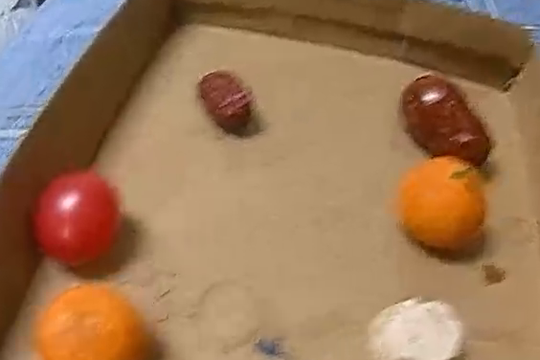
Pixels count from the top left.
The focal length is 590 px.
1. For a person standing where the camera is and facing the same way, which hand, right or left, is farther from the red tomato at (73, 213)?
right
2. If you stood behind the camera looking the way it points, which hand would be on the side of the red tomato at (73, 213): right or left?
left
